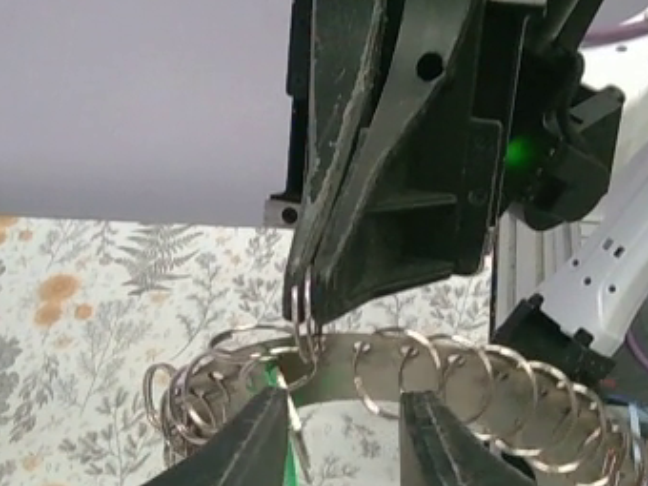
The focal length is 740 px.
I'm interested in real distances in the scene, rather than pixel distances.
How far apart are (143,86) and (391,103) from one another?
0.696 metres

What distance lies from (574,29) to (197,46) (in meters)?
0.541

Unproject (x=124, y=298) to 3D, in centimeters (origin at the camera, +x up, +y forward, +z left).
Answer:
(-6.1, 81.7, 21.7)

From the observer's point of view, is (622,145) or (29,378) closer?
(622,145)

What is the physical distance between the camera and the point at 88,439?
26.68 inches

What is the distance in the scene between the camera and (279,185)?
0.900 meters

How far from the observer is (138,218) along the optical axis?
98.0cm

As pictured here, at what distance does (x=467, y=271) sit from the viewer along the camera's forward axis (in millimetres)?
236

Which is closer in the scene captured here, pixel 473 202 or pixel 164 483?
pixel 164 483

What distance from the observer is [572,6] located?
0.313m

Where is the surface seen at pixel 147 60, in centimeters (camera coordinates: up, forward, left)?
(19.4, 82.3, 18.8)

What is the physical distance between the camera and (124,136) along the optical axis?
0.897 meters

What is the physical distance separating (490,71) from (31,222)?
81.5 centimetres

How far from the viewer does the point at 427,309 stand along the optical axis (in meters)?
0.759

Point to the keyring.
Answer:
(553, 412)

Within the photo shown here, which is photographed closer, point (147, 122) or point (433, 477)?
point (433, 477)

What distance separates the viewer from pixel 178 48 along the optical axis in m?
0.806

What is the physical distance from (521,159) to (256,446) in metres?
0.265
